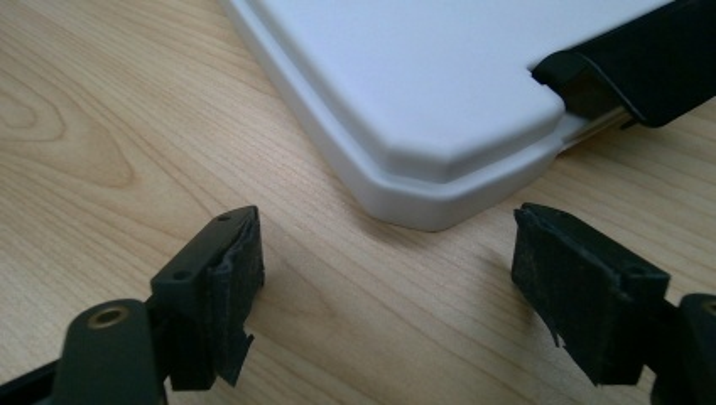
**Question:** Tell me how far it is between the spot at pixel (694, 140) and the black clip @ (630, 71). (Unit: centimeters) Tell me briefly.
**Answer:** I'd say 6.7cm.

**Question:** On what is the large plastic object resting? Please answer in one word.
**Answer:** Table

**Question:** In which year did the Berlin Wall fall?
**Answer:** The Berlin Wall fell in 1989.

**Question:** How long would a straight line from the lid @ (423, 76) to the spot at pixel (671, 95) be? (Unit: centimeters) Tell me briefly.
**Answer:** About 6.1cm.

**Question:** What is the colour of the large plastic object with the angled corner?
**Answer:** White

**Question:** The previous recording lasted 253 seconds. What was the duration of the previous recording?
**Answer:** The previous recording lasted 253 seconds.

**Question:** What's the z-distance of the spot at pixel (343, 294) from the camera? (Unit: centimeters) Tell me briefly.
**Answer:** It's 10.2cm away.

**Question:** Hey, which is nearer the camera, the black clip @ (630, 71) or the spot at pixel (581, 169)? Tell me briefly.
**Answer:** Looks like the black clip @ (630, 71).

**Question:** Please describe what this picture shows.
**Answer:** The picture shows the corner of a white plastic object with a black attachment, lying on a wood-grained table in front of two black gripper fingers.

